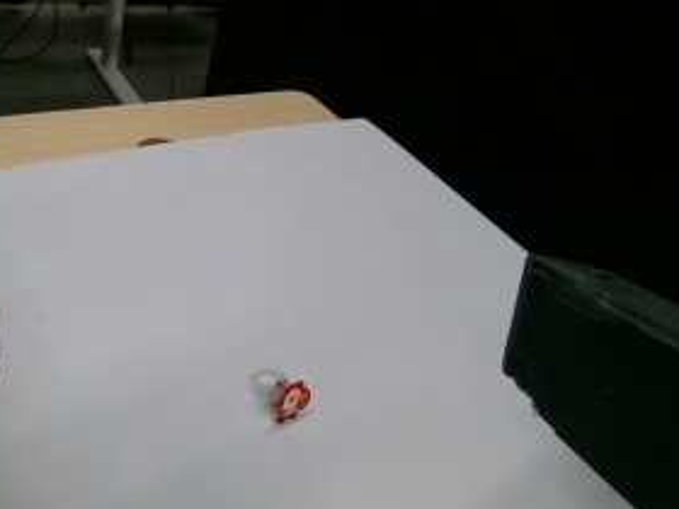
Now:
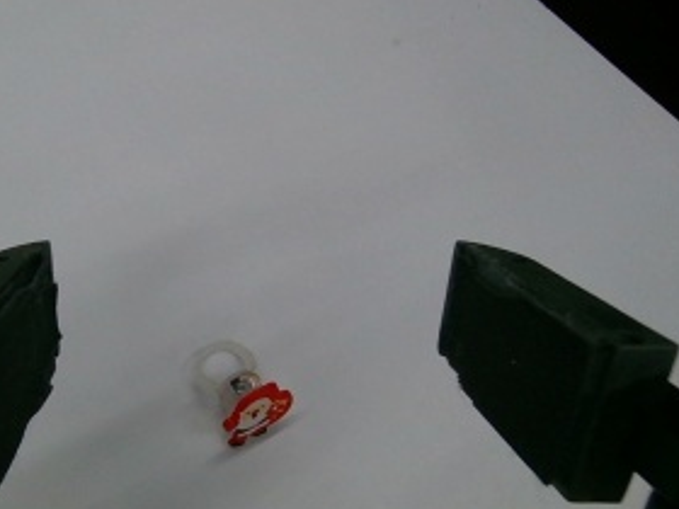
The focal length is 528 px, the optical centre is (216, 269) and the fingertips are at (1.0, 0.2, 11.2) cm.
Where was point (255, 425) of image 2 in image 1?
[291, 408]
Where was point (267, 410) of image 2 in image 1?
[298, 399]
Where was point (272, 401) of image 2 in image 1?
[301, 392]
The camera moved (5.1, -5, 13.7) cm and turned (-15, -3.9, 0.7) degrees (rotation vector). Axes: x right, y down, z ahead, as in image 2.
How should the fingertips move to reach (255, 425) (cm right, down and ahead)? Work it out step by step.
In image 1: (291, 408)
Lens distortion: small
Corrected for the turn = (291, 408) rotated by (15, 3.9, -0.7) degrees = (326, 266)
Shift in y = 266 - 425 = -159 px
Pixels from centre = 266 - 269 = -3 px
Depth = (focal length * move down - pixels from centre * move ahead) / shift = (528 * (-5) - (-3) * 13.7) / (-159) = (-2640 - (-41.1)) / (-159) = -2598.9 / (-159) = 16.3 cm
Right of the camera = (x - centre x) * depth / focal length = (255 - 216) * 16.3 / 528 = 1.2 cm
Down from the camera = (y - centre y) * depth / focal length = (425 - 269) * 16.3 / 528 = 4.8 cm
Offset = (right, down, depth) - fingertips = (1.2, 4.8, 16.3) - (1.0, 0.2, 11.2) = (0.2, 4.6, 5.1) cm
Is that point where the fingertips would close? no
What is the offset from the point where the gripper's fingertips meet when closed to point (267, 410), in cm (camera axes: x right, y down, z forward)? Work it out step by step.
In image 1: (298, 399)
Lens distortion: small
Corrected for the turn = (298, 399) rotated by (15, 3.9, -0.7) degrees = (333, 258)
Shift in y = 258 - 410 = -152 px
Pixels from centre = 258 - 269 = -11 px
Depth = (focal length * move down - pixels from centre * move ahead) / shift = (528 * (-5) - (-11) * 13.7) / (-152) = (-2640 - (-150.7)) / (-152) = -2489.3 / (-152) = 16.4 cm
Right of the camera = (x - centre x) * depth / focal length = (267 - 216) * 16.4 / 528 = 1.6 cm
Down from the camera = (y - centre y) * depth / focal length = (410 - 269) * 16.4 / 528 = 4.4 cm
Offset = (right, down, depth) - fingertips = (1.6, 4.4, 16.4) - (1.0, 0.2, 11.2) = (0.6, 4.2, 5.2) cm
Is that point where the fingertips would close? no
